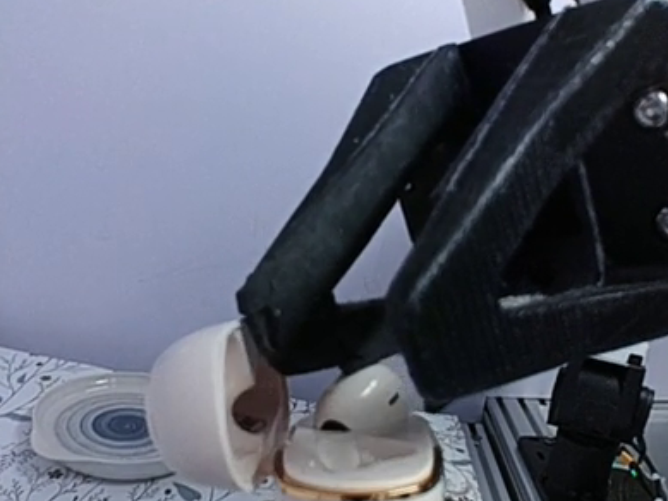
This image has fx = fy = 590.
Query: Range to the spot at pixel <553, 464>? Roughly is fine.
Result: Roughly 19 inches.
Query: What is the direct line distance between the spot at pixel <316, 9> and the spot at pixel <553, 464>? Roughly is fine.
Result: Roughly 21 inches.
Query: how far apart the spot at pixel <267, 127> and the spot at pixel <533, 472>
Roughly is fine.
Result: Roughly 18 inches.
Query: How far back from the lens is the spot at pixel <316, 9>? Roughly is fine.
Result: Roughly 25 inches.
